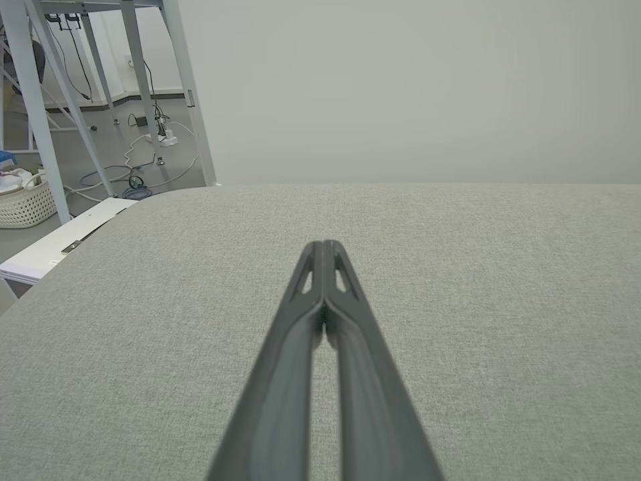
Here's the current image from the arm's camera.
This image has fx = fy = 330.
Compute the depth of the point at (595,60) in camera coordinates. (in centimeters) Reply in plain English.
Depth: 55.5 centimeters.
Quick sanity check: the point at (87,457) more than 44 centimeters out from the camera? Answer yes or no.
No.
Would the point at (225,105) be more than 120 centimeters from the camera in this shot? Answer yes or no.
No.
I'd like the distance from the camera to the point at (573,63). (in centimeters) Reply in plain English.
About 56.2 centimeters from the camera.
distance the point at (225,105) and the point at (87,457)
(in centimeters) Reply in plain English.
It's about 63.8 centimeters.
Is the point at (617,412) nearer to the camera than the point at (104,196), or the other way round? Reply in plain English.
I'd say the point at (617,412).
